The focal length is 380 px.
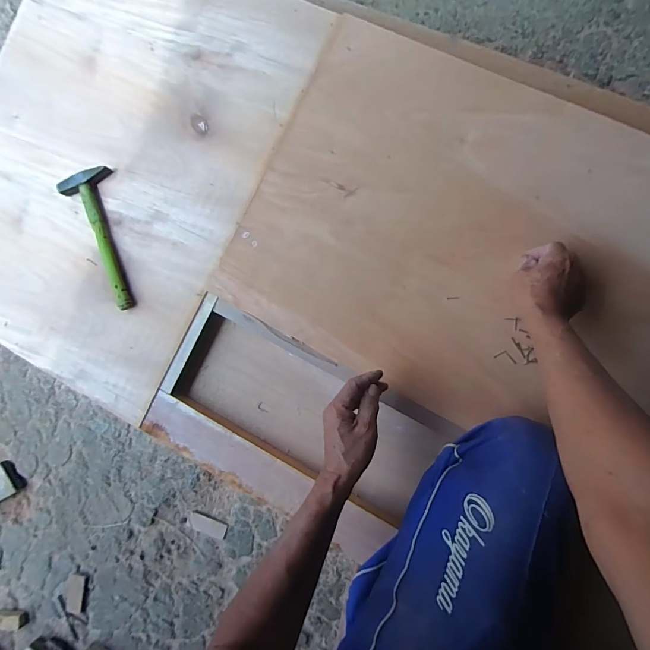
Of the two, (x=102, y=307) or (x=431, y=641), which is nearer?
(x=431, y=641)

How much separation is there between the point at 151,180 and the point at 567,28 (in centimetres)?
74.0

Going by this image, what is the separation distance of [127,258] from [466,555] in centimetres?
64.2

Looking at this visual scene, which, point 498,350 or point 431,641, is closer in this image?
point 431,641

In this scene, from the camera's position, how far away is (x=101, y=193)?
64.0 centimetres

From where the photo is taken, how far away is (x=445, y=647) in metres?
0.382

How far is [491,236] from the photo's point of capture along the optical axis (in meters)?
0.559

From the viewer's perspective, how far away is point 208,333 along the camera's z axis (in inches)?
24.71

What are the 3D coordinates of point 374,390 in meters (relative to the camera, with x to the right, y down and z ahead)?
(0.066, 0.086, 0.498)

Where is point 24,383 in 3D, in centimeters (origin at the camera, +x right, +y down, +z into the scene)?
(-61.1, 11.9, 76.5)

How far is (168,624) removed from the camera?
0.725m

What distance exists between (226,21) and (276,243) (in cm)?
37.5

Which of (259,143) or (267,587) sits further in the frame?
(259,143)

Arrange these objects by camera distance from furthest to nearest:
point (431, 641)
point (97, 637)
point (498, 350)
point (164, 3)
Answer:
point (97, 637)
point (164, 3)
point (498, 350)
point (431, 641)

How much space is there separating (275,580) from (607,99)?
786 millimetres

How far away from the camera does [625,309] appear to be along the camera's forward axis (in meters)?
0.533

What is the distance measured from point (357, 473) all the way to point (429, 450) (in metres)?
0.171

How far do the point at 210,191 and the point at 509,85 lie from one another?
477 millimetres

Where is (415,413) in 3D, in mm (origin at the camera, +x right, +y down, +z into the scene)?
(137, 134, 573)

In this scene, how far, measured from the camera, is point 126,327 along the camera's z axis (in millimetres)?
627

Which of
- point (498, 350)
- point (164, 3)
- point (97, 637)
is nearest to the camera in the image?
point (498, 350)

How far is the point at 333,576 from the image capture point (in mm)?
683

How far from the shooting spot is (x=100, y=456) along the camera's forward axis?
744 millimetres
